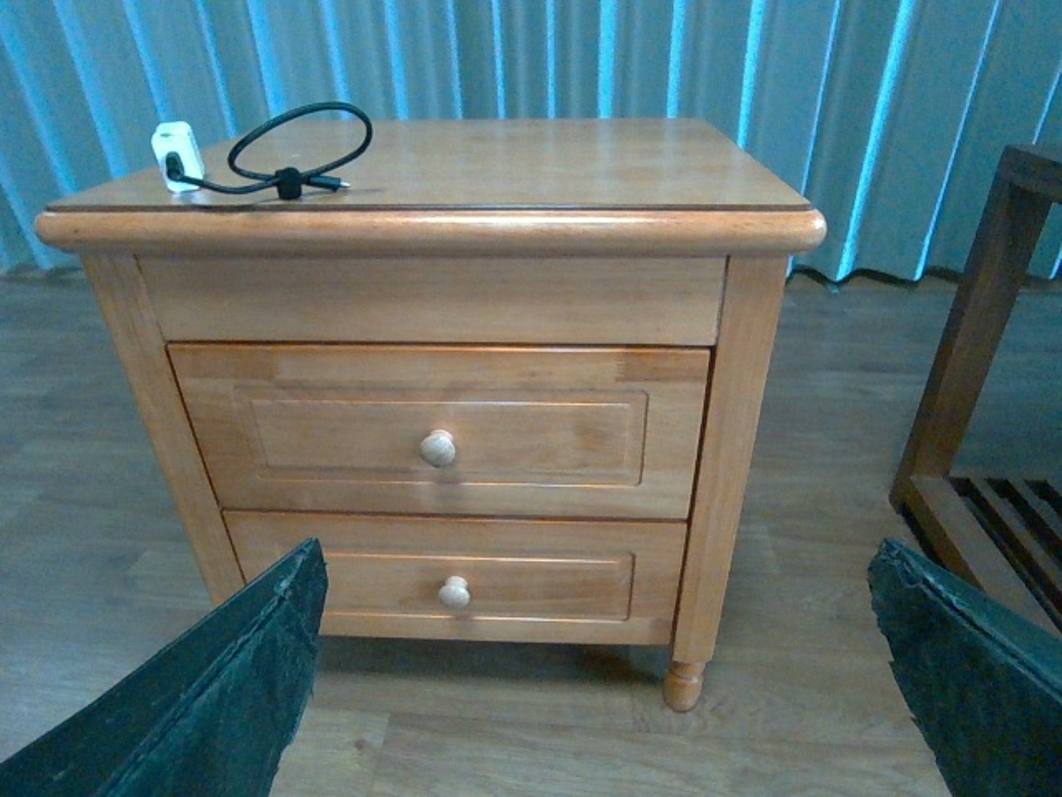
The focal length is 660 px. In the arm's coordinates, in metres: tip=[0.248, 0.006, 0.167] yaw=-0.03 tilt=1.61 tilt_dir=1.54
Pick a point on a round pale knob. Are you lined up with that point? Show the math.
Round pale knob: pixel (437, 447)
Where the gripper would land if lowered vertically: below the image
Gap right in the image ≈ -0.080 m
Gap up in the image ≈ 0.314 m
Image right, in the arm's axes = (cos(yaw), sin(yaw)) = (cos(-0.03), sin(-0.03)) = (1.000, -0.030)
Image up, in the arm's axes = (-sin(yaw), cos(yaw)) = (0.030, 1.000)
Move = gap right × image right + gap up × image up = -0.080 × (1.000, -0.030) + 0.314 × (0.030, 1.000) = (-0.071, 0.316) m
Target = tip + move = (0.248, 0.006) + (-0.071, 0.316) = (0.177, 0.322) m
Length of the move = √((-0.071)² + 0.316²) = 0.324 m
Lined up (within 0.02 m)? 0.324 ≥ 0.02, so no
